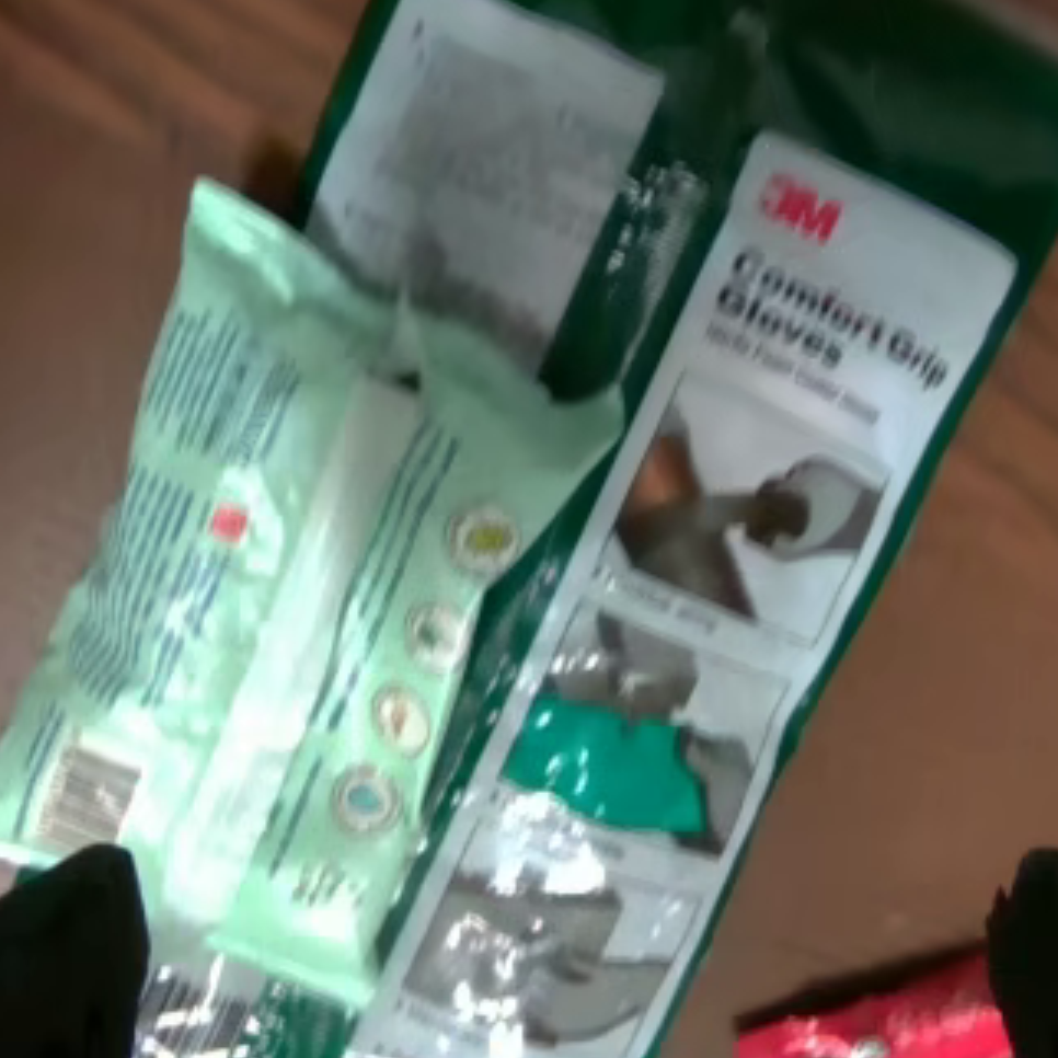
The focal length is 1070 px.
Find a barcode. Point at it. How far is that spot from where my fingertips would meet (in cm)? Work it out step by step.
Where the fingertips would meet: at (553, 909), depth: about 9.5 cm
Barcode: at (90, 786), depth: about 18.3 cm
Forward = object depth - fingertip depth = 18.3 - 9.5 = 8.8 cm
Right of the fingertips: about -8.1 cm
Down from the fingertips: about 1.0 cm
Distance = sqrt(forward^2 + right^2 + down^2) = sqrt(8.8^2 + (-8.1)^2 + 1.0^2) = 12.0 cm
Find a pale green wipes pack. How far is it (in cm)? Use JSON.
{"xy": [346, 491], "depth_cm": 17.4}
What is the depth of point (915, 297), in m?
0.206
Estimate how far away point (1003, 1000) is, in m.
0.094
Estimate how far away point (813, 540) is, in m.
0.210
